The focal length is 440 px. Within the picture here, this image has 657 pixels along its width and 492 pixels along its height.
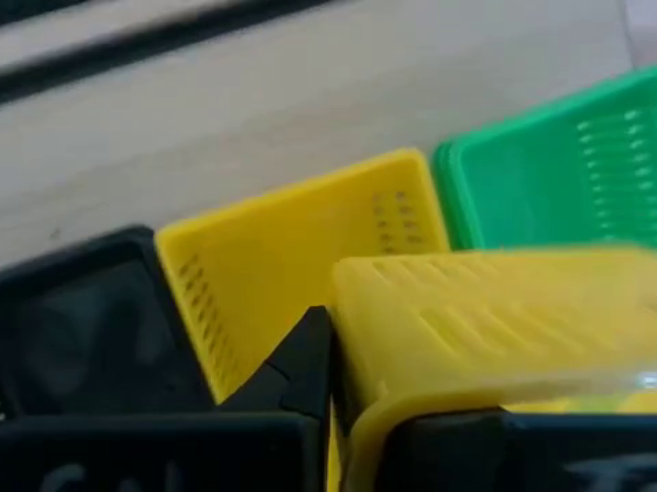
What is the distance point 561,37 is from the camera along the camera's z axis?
273 mm

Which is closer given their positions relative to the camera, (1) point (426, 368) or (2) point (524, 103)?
(1) point (426, 368)

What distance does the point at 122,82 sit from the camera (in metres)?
0.237

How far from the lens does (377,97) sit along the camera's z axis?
9.88 inches

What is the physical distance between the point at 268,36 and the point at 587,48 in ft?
0.625

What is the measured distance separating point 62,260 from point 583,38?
0.305m

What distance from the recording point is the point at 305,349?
0.080 meters

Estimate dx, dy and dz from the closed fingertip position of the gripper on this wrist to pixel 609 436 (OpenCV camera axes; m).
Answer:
(0.022, -0.005, -0.072)

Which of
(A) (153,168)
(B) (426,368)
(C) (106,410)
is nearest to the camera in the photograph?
(B) (426,368)

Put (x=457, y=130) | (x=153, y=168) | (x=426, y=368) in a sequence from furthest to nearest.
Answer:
(x=457, y=130) > (x=153, y=168) > (x=426, y=368)

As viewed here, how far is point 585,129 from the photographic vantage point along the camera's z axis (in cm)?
26.6

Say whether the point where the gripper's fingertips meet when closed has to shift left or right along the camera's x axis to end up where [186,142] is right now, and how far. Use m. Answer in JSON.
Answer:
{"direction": "left", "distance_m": 0.079}

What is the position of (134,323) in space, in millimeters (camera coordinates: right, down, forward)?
(-101, 40, 221)

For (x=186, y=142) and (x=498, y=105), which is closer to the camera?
(x=186, y=142)

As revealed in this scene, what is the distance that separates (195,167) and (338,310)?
0.570 ft

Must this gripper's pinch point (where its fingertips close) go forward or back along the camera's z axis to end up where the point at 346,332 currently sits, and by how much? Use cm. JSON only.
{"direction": "back", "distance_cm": 2.0}

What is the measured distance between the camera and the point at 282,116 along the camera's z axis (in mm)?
243

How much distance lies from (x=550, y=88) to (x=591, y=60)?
3.4 centimetres

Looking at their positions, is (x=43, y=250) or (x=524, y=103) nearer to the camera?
(x=43, y=250)

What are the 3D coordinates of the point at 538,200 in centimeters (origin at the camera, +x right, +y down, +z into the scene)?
(12.4, -2.7, 27.4)

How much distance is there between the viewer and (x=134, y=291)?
0.219m

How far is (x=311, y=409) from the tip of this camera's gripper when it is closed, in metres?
0.050

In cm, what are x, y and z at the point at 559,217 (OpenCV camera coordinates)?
(13.7, -1.7, 27.8)

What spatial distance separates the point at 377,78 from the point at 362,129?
0.029 metres

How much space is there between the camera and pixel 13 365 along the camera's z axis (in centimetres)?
20.2

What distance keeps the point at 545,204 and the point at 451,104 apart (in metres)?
0.083

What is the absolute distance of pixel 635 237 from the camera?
0.264 m
